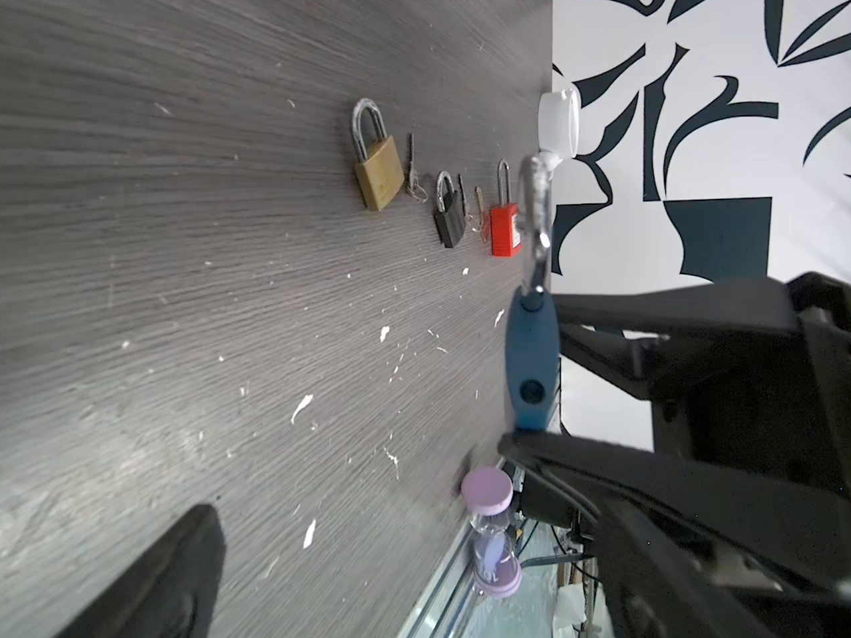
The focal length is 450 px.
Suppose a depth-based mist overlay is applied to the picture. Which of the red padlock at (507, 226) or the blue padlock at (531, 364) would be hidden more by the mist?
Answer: the red padlock
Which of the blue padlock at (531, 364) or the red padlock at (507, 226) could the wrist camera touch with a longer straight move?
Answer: the red padlock
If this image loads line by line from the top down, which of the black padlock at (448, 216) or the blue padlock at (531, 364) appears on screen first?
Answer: the black padlock
